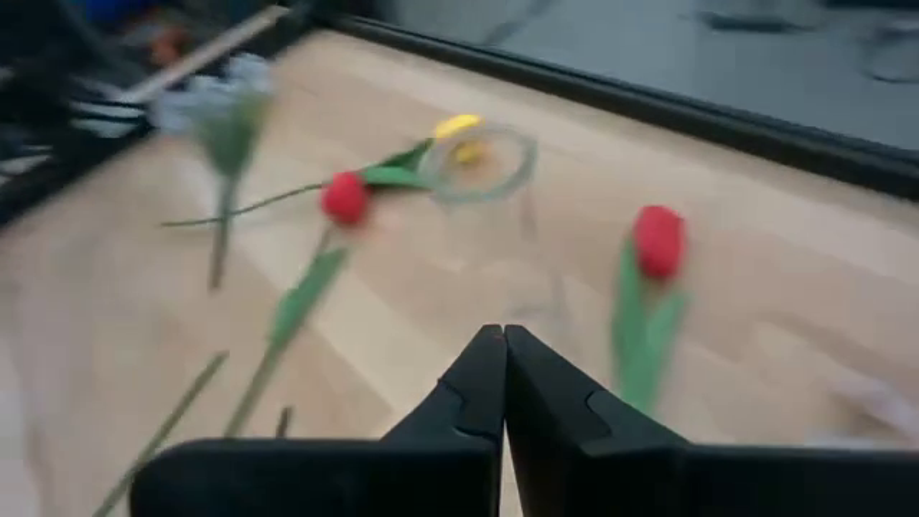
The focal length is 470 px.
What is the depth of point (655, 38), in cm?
206.5
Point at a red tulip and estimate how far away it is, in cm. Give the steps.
Pixel: (655, 231)
Edges: (658, 206), (658, 279)
Apparent size = 279 - 206 = 73 px
Actual size: about 4.5 cm
Distance = focal length * actual size / apparent size = 470 * 4.5 / 73 = 29.0 cm
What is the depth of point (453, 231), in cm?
35.7
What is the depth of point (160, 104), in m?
0.554
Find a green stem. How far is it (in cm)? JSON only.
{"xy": [208, 372], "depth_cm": 32.7}
